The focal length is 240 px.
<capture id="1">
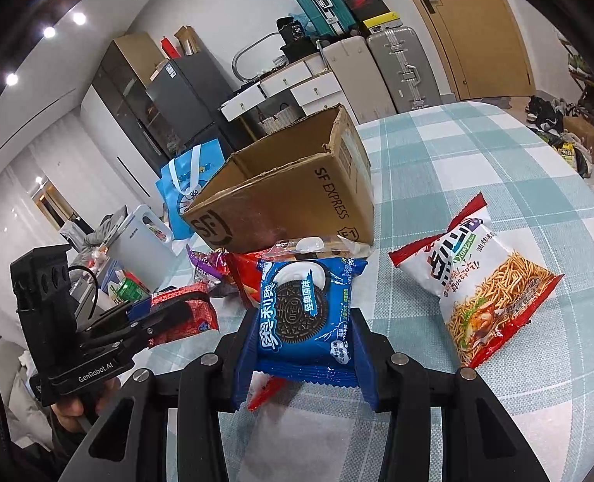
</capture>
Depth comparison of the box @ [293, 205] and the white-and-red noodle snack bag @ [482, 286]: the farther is the box.
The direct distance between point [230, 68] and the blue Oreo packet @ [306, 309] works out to one hundred twenty-nine inches.
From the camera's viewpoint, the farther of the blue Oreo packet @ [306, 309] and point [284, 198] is point [284, 198].
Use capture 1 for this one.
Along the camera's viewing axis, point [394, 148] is fourteen inches out.
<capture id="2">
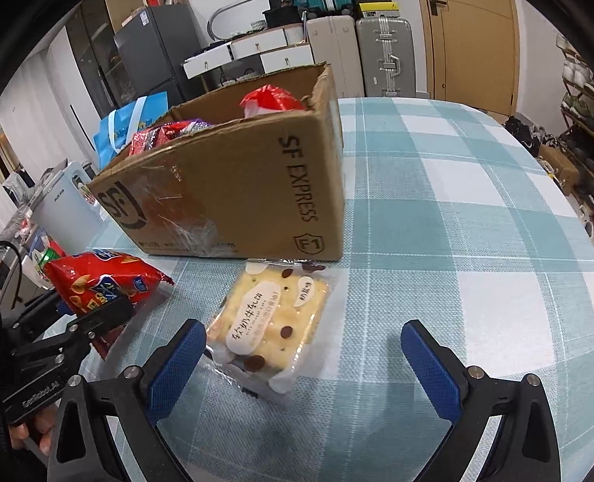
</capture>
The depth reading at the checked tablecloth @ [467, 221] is seven inches.
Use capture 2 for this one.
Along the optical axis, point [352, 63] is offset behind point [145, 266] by forty-seven inches.
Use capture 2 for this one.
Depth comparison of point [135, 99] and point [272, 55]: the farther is point [135, 99].
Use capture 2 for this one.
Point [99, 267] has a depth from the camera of five inches.
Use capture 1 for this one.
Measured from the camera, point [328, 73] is sixty inches away.
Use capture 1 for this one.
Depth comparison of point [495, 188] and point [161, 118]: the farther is point [161, 118].
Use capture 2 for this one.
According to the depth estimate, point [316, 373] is five inches from the camera.
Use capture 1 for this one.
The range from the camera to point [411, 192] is ten inches.
